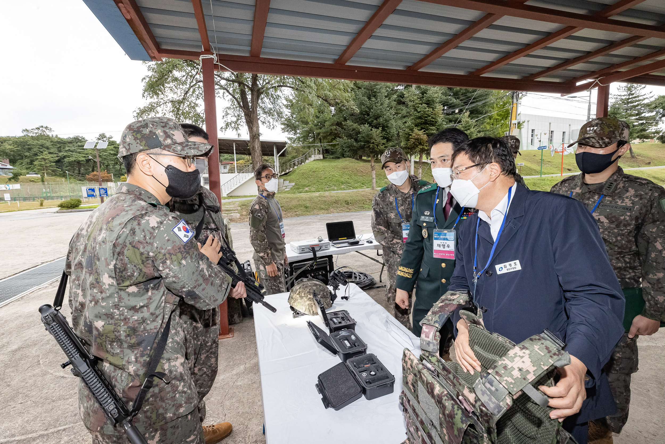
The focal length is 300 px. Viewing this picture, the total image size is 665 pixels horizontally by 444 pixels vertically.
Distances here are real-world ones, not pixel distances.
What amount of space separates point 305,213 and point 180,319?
15.4m

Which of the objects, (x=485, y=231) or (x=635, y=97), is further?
(x=635, y=97)

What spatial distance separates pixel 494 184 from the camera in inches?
56.6

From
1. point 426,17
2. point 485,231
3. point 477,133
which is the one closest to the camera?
point 485,231

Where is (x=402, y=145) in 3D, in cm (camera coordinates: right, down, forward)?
(541, -592, 2314)

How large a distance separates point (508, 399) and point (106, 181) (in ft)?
186

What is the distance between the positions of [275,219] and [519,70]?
15.1 feet

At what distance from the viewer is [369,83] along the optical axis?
2314 centimetres

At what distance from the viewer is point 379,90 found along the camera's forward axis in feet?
73.5

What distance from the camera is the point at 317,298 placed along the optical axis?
2314 millimetres

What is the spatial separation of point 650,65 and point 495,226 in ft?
18.4

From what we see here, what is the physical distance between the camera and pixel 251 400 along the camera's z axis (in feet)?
9.59

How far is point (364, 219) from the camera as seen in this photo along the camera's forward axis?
1409 cm

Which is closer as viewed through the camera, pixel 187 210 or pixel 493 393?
pixel 493 393

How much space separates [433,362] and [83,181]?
59.4 meters

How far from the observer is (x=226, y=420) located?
268cm

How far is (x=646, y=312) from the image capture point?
2.11 metres

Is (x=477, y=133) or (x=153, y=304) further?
(x=477, y=133)

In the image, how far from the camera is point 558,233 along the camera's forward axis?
120 centimetres

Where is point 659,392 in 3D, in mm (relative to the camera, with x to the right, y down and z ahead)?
(3084, 1605, 2805)

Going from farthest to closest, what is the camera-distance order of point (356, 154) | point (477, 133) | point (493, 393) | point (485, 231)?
point (356, 154), point (477, 133), point (485, 231), point (493, 393)

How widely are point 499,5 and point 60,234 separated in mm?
16249

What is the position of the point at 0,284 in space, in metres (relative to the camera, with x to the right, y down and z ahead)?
(-7.42, 1.38, 6.64)
